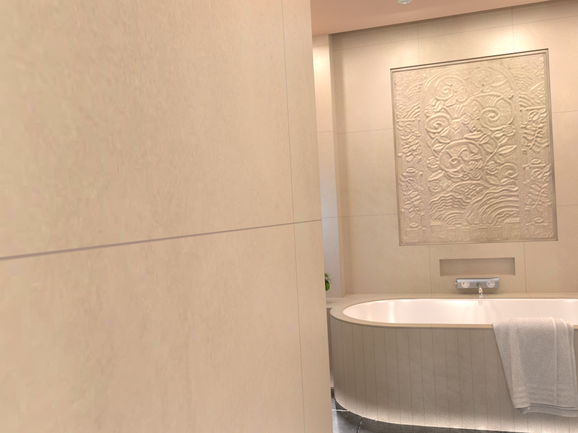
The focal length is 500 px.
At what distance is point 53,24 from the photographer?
0.29m

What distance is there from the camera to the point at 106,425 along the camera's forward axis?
32 cm

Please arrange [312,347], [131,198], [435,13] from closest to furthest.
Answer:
1. [131,198]
2. [312,347]
3. [435,13]

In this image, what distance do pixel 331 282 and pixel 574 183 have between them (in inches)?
70.4

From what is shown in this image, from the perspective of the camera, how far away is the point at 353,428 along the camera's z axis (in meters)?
2.71

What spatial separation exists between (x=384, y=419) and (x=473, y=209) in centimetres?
166

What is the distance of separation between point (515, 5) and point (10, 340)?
3973 mm

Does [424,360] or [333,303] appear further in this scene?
[333,303]

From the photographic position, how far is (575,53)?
3392 millimetres

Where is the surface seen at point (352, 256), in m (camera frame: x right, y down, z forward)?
(0.49, 0.31, 3.84)

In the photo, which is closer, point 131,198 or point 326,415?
point 131,198

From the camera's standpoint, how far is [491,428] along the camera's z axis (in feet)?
8.50

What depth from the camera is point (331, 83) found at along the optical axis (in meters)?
3.71

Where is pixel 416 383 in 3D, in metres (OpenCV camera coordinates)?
(0.69, 0.90, 2.69)

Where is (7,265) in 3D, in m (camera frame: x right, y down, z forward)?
(-0.14, 0.02, 0.25)

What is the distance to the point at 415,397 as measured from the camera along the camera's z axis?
270 centimetres

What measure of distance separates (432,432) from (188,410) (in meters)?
2.52

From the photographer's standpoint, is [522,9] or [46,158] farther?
[522,9]

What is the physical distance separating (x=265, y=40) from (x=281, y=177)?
0.19 metres

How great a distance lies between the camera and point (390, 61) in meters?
3.73

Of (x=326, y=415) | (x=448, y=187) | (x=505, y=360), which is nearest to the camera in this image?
(x=326, y=415)

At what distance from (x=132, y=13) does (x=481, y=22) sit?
3.72 m

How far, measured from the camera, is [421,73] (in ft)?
12.1
